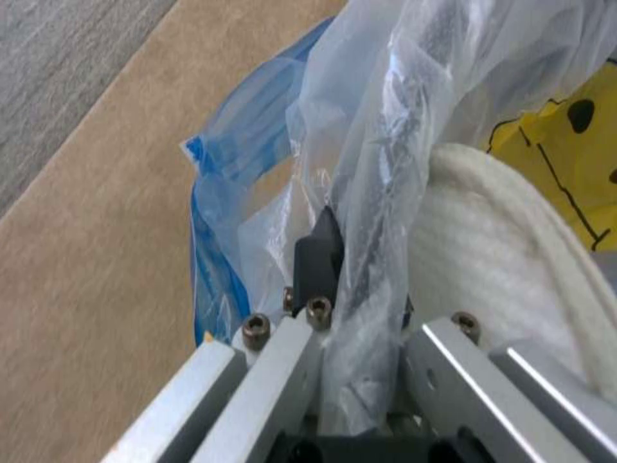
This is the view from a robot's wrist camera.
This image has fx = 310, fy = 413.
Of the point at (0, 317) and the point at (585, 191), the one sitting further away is the point at (0, 317).
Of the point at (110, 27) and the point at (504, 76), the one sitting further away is the point at (110, 27).
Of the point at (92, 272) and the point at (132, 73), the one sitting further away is the point at (132, 73).
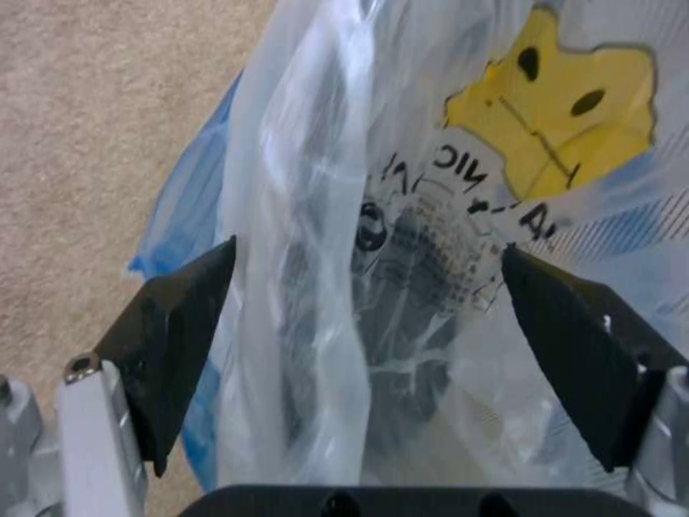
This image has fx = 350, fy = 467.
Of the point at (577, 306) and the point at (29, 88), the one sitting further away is the point at (29, 88).
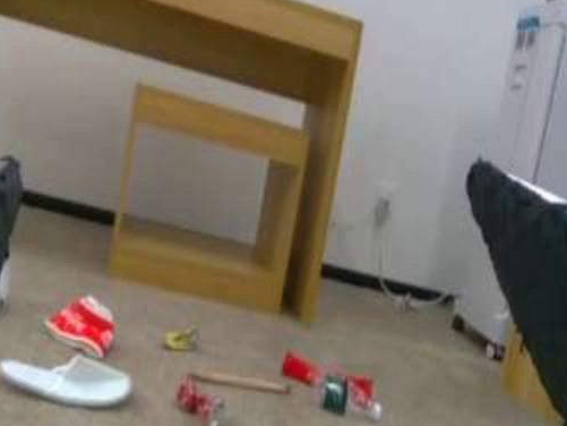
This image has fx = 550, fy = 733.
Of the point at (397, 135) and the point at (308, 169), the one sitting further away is the point at (397, 135).
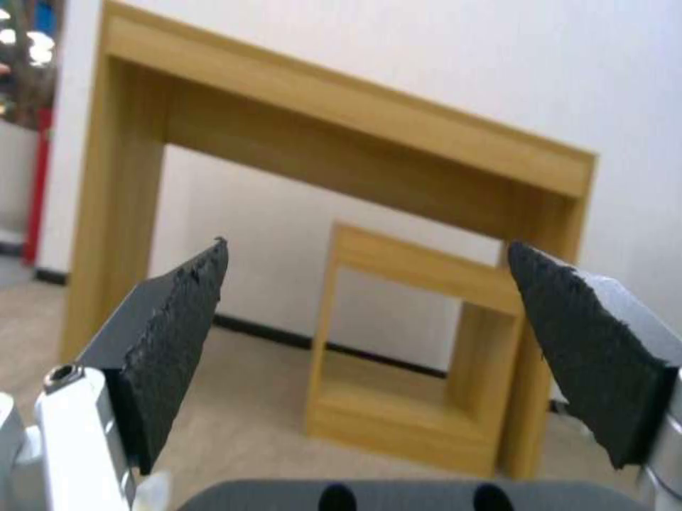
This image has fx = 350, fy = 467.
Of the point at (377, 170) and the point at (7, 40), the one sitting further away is the point at (7, 40).
